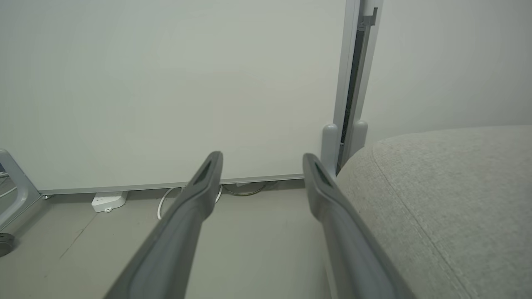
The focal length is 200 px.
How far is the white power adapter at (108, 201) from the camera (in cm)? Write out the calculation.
Physical span ≈ 10.4 cm
Opposite edges: (91, 203), (125, 201)
Span in the image = sqrt((125 - 91)^2 + (203 - 201)^2) = 34 px
Distance from the camera = focal length * physical span / span in the image = 200 * 10.4 / 34 = 61.2 cm
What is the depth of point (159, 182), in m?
0.623
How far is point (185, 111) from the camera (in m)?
0.507
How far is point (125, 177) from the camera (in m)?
0.608
